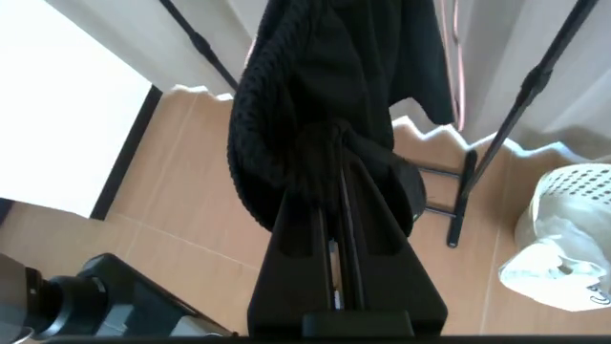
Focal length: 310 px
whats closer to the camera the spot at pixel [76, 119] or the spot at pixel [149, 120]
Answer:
The nearer one is the spot at pixel [76, 119].
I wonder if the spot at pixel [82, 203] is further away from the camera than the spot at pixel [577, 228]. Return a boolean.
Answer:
True
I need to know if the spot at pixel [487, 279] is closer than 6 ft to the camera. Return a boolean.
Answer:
True
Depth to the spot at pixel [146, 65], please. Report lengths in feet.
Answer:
Approximately 5.6 ft.
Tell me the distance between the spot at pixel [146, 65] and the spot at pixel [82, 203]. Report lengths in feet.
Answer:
I get 2.7 ft.
